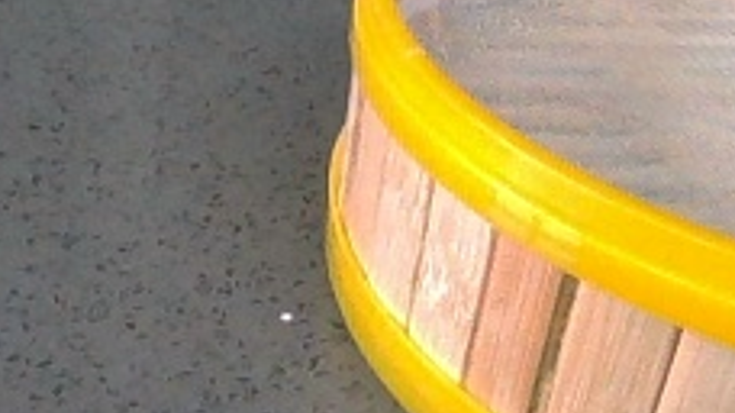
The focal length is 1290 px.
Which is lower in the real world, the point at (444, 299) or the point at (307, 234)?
the point at (307, 234)
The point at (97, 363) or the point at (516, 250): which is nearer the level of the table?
the point at (97, 363)
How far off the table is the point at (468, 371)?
about 2.0 cm
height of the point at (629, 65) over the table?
about 2.9 cm
